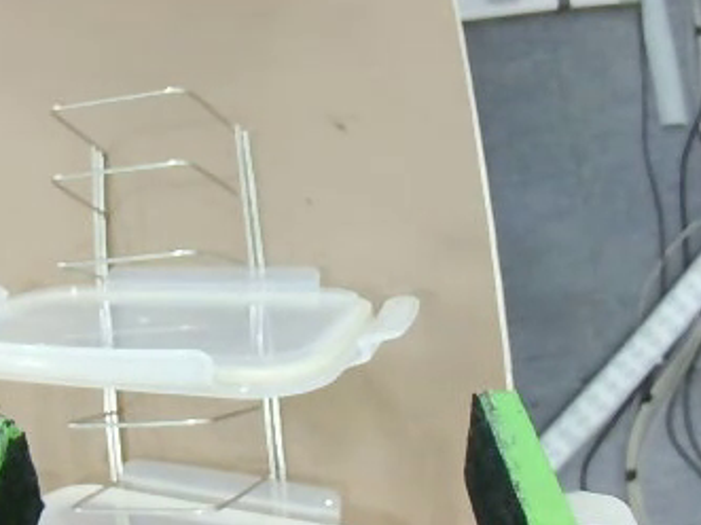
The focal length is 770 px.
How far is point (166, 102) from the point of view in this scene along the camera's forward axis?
1.465ft

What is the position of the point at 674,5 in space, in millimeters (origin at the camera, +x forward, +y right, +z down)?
(1277, 603, -466)

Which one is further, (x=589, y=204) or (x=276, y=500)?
(x=589, y=204)

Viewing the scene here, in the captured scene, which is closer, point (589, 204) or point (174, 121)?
point (174, 121)

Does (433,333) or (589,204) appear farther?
(589,204)

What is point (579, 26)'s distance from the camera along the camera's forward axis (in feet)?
4.183

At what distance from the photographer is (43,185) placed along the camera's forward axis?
44.2cm

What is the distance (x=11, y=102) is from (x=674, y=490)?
3.786 feet

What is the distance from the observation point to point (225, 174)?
0.438 meters

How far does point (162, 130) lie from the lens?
1.455 ft

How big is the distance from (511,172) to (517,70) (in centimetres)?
18.3

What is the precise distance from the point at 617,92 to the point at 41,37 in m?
1.051

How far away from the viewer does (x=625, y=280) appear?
1201 millimetres

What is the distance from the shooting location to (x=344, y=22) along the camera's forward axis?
448mm

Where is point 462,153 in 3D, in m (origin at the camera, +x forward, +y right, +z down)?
(0.434, 0.065, -0.062)

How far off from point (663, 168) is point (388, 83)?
0.945 metres

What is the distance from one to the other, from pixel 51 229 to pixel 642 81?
1.117 metres

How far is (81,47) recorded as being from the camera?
455 millimetres

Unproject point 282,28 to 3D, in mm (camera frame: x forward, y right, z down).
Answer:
(450, -40, -142)

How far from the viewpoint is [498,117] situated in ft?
4.118

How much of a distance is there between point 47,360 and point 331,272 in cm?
19.1
